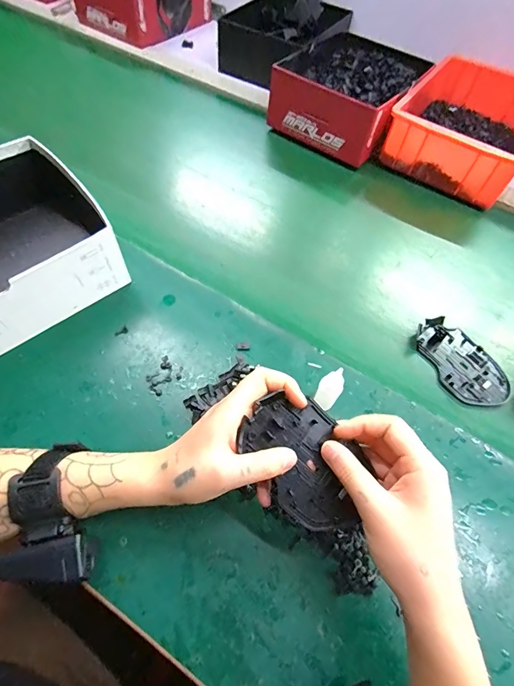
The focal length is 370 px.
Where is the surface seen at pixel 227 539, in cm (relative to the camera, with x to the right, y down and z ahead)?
(-2.5, 17.0, 31.8)

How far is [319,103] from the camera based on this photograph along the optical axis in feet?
1.850

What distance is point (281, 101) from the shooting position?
1.964 ft

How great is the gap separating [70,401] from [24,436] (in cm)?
5.1

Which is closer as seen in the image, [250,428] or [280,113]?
[250,428]

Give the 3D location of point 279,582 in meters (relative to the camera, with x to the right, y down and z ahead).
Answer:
(0.019, 0.197, 0.304)

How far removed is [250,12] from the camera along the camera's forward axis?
2.375 ft

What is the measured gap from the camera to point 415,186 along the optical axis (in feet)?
1.978

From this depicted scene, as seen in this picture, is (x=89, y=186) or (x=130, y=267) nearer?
(x=130, y=267)

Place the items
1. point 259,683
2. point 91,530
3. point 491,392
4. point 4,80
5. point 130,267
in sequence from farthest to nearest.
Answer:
point 4,80, point 130,267, point 491,392, point 91,530, point 259,683

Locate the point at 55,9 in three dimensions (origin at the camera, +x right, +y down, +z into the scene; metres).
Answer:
(-0.449, -0.743, 0.822)

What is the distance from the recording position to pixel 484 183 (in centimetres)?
53.6

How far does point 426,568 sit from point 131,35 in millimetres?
1006

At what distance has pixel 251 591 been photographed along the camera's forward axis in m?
0.300

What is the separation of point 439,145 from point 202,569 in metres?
0.623

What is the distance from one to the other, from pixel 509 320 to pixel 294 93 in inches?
18.10

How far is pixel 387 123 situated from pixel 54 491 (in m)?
0.640

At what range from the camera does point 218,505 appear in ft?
1.097

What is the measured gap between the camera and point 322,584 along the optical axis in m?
0.305

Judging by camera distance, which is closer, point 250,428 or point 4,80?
point 250,428

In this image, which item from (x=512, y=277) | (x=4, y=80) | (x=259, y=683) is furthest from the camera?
(x=4, y=80)

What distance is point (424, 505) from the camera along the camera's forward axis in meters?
0.238

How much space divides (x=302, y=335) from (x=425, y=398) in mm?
149
